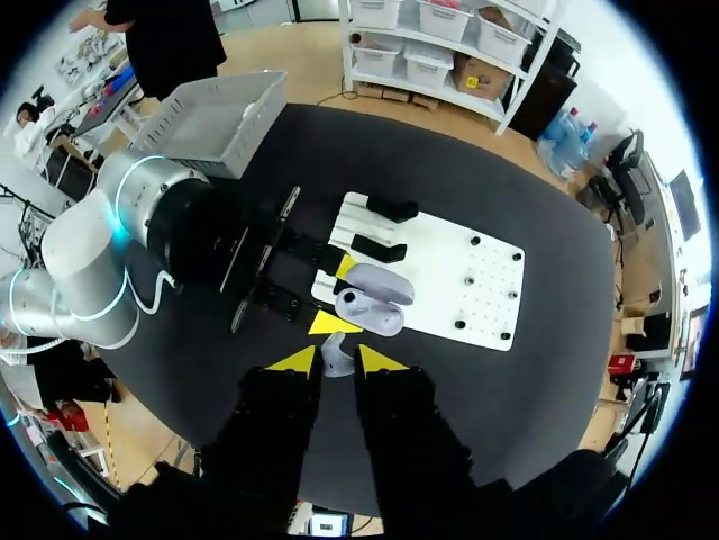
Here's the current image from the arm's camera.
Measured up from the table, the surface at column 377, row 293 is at 14.7 cm.
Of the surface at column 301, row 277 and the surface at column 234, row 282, the surface at column 234, row 282 is higher.
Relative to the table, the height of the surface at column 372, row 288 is 14.9 cm.
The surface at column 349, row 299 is 14.0 cm above the table.
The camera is 30.5 cm above the table.
